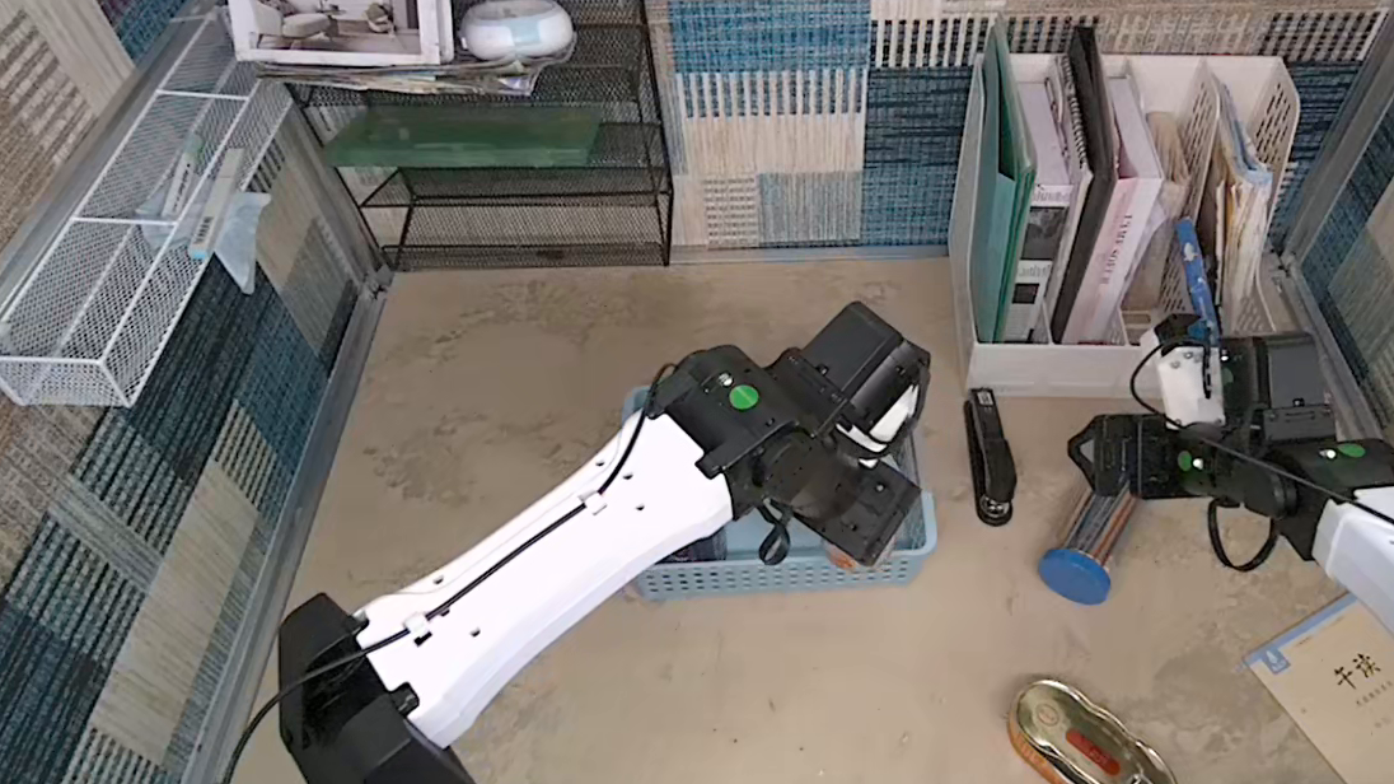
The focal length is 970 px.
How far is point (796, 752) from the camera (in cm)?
85.3
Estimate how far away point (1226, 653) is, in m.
0.905
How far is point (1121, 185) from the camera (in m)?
0.871
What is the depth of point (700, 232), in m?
1.242
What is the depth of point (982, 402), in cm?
104.3
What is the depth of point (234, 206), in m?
0.802
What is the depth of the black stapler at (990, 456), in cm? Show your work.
Edge pixels: (980, 386), (999, 526)
Physical span ≈ 15.1 cm
Span in pixels = √((999 − 980)² + (526 − 386)²) = 141 px
Depth = focal length × physical span ÷ span in pixels = 970 × 15.1 ÷ 141 = 103.9 cm
